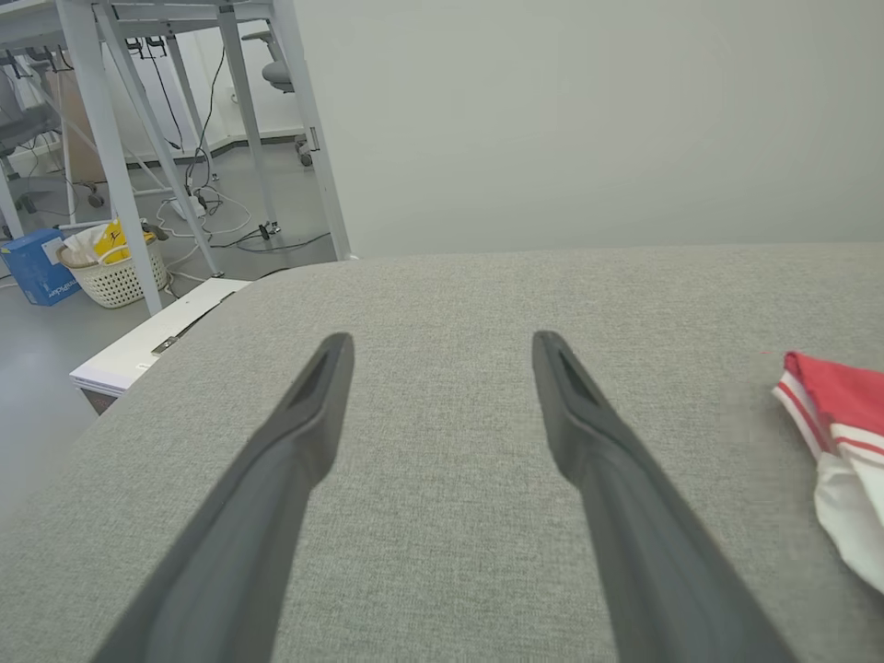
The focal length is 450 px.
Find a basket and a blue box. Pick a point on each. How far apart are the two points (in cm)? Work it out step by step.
Basket: at (108, 282), depth ≈ 131.1 cm
Blue box: at (46, 282), depth ≈ 141.1 cm
Difference across the image ≈ 28.2 cm
Depth difference = 141.1 - 131.1 = 10.0 cm
Total distance = sqrt(difference across the image^2 + depth difference^2) = sqrt(28.2^2 + 10.0^2) = 29.9 cm
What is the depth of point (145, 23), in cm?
139.7
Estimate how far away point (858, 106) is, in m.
0.50
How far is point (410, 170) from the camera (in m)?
0.68
